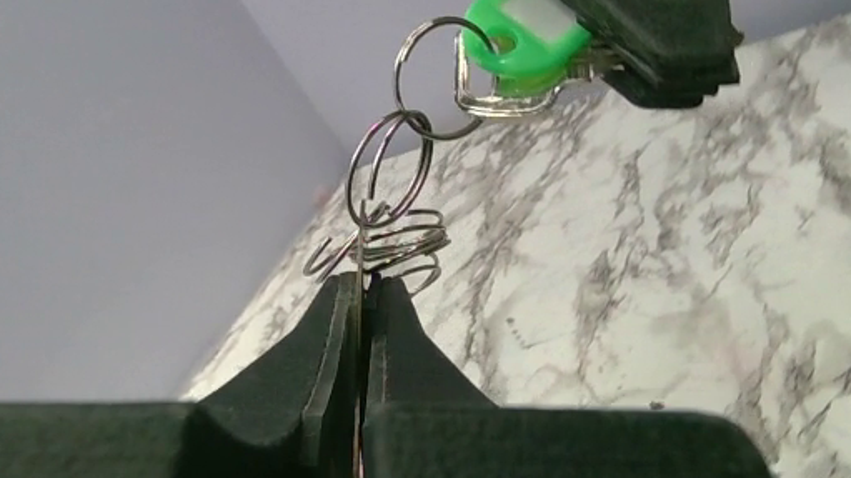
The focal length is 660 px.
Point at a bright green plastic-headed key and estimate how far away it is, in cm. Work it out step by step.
Location: (533, 32)
Edge pixels: (487, 71), (558, 0)
Size in pixels = sqrt((558 - 487)^2 + (71 - 0)^2) = 100 px
Physical size ≈ 2.0 cm
Distance = focal length * physical size / size in pixels = 660 * 2.0 / 100 = 13.2 cm
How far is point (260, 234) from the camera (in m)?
0.917
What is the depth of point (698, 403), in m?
0.385
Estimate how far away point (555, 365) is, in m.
0.473
